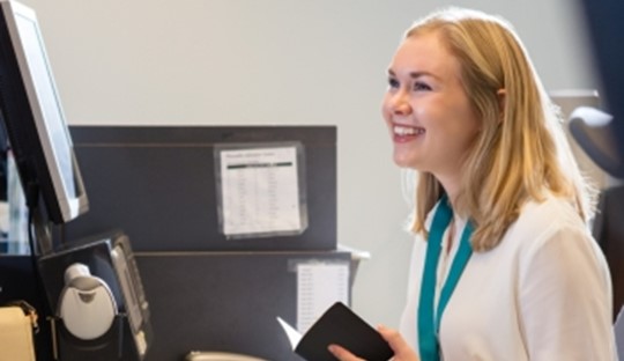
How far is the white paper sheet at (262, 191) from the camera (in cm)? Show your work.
Endpoints: (262, 146), (262, 235)
Physical size ≈ 23.4 cm
Apparent size = 235 − 146 = 89 px
Focal length ≈ 1570 px
Depth = focal length × physical size ÷ apparent size = 1570 × 23.4 ÷ 89 = 412.8 cm
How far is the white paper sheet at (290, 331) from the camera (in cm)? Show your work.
Endpoints: (277, 316), (295, 349)
Physical size ≈ 8.9 cm
Apparent size = √((295 − 277)² + (349 − 316)²) = 38 px
Depth = focal length × physical size ÷ apparent size = 1570 × 8.9 ÷ 38 = 367.7 cm
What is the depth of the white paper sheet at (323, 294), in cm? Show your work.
Endpoints: (303, 263), (303, 333)
Physical size ≈ 18.2 cm
Apparent size = 333 − 263 = 70 px
Depth = focal length × physical size ÷ apparent size = 1570 × 18.2 ÷ 70 = 408.2 cm
